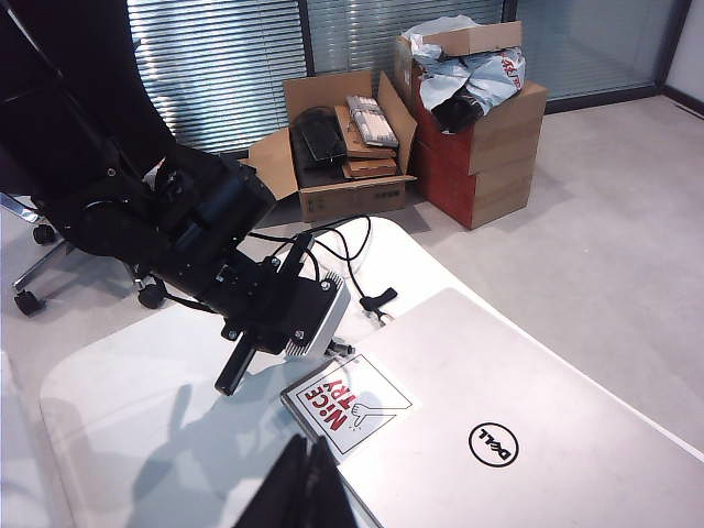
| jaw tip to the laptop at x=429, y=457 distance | 0.346 m. |
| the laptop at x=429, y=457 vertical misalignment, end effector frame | 0.270 m down. |
